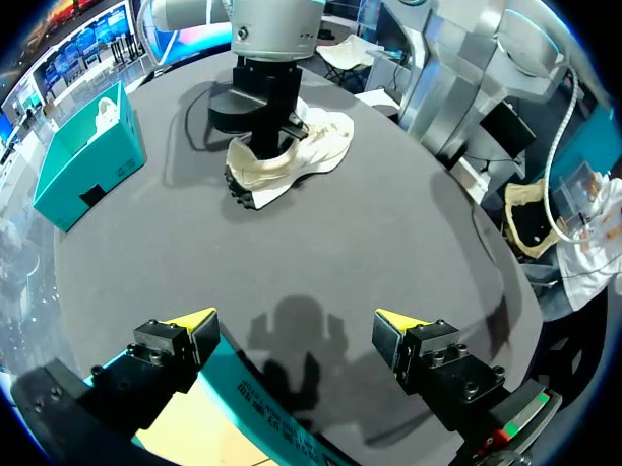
- Compute the depth of the point at (125,239) in camera coordinates.
a) 143 millimeters
b) 294 millimeters
- b
- Depth estimate for the point at (181,103), please.
a) 323 millimeters
b) 476 millimeters
- b
- camera to the point at (417,67) distance pls
a) 583 millimeters
b) 402 millimeters
c) 277 millimeters
d) 191 millimeters
- a
- Tell me how far into the scene the point at (213,302) sits, measured from the camera.
a) 422 millimeters
b) 281 millimeters
- b
- For my depth test, please say which of the point at (240,197) and the point at (347,375) is the farther object.
a) the point at (347,375)
b) the point at (240,197)
- b
- What depth would a depth sensor at the camera report for the point at (136,127)?
a) 195 millimeters
b) 407 millimeters
- b
